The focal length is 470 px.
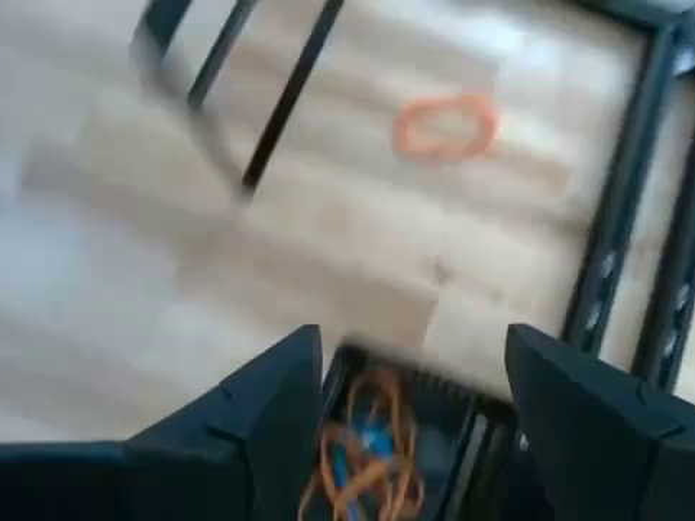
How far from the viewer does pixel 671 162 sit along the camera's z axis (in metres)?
0.330

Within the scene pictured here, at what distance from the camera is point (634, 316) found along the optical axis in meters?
0.313

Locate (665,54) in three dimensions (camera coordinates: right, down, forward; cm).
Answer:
(23.5, -15.3, 32.9)

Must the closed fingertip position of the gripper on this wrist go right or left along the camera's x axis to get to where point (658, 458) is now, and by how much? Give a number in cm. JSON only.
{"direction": "right", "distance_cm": 2.1}

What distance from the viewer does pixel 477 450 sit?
0.295 meters

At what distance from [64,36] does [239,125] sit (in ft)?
0.435

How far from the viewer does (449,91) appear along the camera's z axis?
1.104 ft

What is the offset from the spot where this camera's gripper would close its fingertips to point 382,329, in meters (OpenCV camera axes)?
(0.006, 0.027, 0.204)

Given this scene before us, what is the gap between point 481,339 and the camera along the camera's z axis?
31.4cm

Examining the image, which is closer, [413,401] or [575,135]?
[413,401]

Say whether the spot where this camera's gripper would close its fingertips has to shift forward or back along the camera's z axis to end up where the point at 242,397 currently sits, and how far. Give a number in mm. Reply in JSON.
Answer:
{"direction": "back", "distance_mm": 38}

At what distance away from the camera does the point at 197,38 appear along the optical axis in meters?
0.333

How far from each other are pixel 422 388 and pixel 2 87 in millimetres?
341

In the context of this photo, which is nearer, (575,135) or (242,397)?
(242,397)

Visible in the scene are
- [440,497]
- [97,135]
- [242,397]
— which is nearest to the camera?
[242,397]

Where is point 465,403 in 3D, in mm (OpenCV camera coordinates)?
(78, 94, 305)

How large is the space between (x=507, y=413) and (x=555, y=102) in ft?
0.742

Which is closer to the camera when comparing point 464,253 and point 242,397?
point 242,397

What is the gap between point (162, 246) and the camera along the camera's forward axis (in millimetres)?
314

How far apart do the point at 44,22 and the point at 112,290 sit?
19.0 centimetres

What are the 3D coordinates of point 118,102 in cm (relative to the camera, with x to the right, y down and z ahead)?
(-15.4, -10.7, 32.5)

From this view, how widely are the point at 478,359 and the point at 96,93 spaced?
0.314 metres

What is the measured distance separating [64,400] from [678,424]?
0.330 meters

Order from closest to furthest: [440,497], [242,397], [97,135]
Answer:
[242,397] < [440,497] < [97,135]

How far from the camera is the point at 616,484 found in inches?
2.54

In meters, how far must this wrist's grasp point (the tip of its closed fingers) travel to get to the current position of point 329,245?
0.214

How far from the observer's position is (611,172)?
13.05 inches
